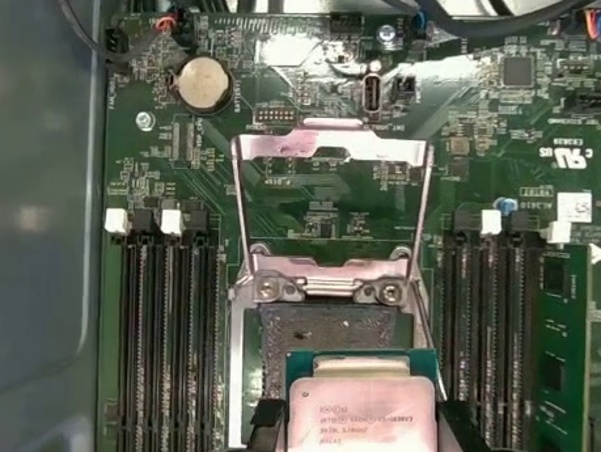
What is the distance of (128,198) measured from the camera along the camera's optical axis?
0.209 m

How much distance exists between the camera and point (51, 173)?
0.179 meters

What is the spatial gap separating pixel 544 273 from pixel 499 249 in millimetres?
18

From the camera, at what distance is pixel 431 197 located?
199 mm

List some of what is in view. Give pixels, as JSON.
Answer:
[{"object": "cpu cover", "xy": [329, 144]}]

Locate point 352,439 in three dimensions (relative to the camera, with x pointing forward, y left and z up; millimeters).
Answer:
(149, -15, -61)

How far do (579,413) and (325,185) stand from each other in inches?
4.65

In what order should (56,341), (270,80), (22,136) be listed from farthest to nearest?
(270,80), (56,341), (22,136)

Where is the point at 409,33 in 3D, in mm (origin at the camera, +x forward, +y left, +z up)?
(200, -43, 75)

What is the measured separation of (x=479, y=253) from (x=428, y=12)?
89mm

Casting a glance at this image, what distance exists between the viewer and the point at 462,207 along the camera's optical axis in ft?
0.649

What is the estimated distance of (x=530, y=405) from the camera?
190 millimetres

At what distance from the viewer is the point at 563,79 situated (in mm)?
196

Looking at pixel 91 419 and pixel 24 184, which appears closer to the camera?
pixel 24 184

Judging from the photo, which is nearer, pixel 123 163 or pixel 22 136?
pixel 22 136

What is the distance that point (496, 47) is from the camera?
19.8cm

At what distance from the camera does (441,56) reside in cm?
20.0

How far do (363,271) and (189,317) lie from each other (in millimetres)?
70
